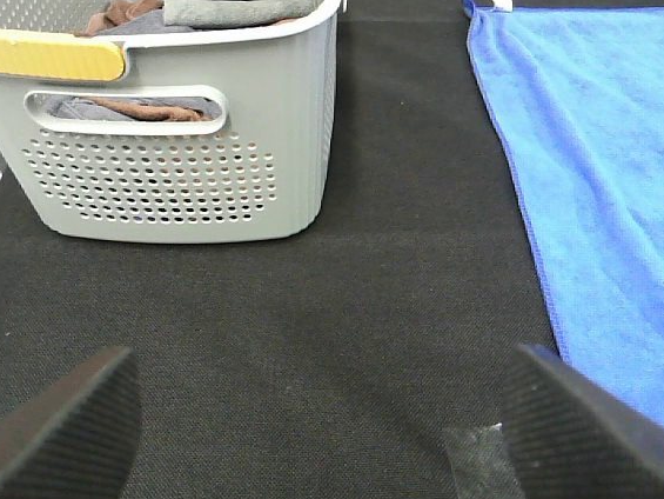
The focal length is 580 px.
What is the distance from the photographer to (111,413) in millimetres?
104

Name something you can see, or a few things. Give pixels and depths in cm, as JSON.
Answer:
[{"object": "yellow strip", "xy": [35, 52], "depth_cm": 31.0}]

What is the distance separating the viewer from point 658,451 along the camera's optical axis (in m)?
0.081

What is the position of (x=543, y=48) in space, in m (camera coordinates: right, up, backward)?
(0.230, 0.218, -0.635)

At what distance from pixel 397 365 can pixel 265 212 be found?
14.6cm

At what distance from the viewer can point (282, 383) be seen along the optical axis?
386 millimetres

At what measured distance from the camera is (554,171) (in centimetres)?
51.5

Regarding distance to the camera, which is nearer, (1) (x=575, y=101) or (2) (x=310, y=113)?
(2) (x=310, y=113)

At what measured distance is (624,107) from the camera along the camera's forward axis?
1.867 feet

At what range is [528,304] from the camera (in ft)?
1.402

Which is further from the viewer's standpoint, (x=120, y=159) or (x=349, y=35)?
(x=349, y=35)

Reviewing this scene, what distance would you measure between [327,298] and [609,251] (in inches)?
8.79

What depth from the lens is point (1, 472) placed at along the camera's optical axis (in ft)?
0.238

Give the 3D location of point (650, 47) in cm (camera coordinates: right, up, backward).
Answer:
(34.5, 21.9, -63.7)

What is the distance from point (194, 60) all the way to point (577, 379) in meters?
0.278

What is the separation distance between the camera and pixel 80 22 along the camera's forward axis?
565 millimetres

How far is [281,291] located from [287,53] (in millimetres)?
178

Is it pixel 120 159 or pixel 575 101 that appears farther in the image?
pixel 575 101
